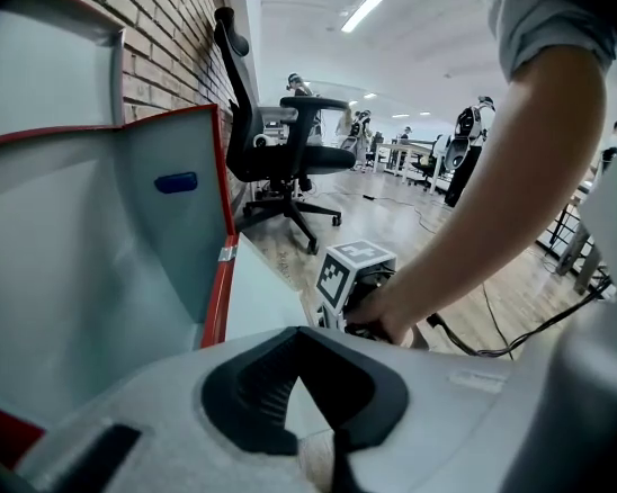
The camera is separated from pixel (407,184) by 3.0 metres.
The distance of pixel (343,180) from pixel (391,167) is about 2.1 metres.
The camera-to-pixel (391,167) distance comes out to 3.7 metres.
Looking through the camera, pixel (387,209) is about 1.5 metres away.
